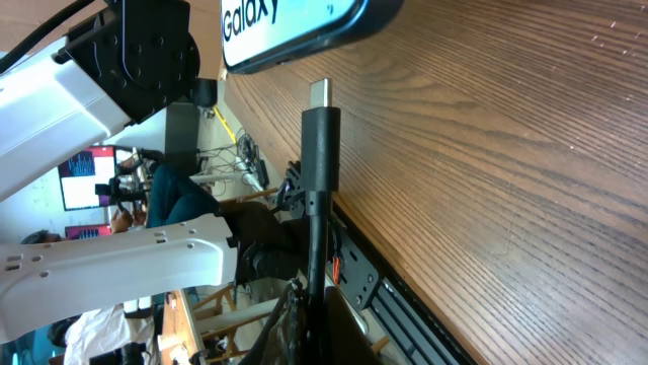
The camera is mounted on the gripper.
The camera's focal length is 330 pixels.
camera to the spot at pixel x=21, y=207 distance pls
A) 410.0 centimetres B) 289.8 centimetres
B
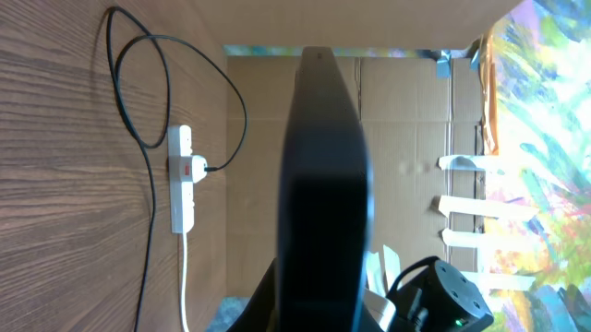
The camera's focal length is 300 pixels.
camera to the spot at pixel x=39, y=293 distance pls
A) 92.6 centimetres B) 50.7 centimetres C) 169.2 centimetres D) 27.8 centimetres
D
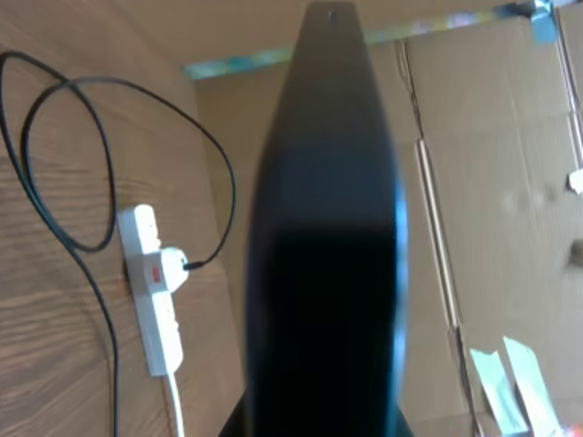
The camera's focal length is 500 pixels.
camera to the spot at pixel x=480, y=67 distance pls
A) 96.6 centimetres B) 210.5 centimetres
A
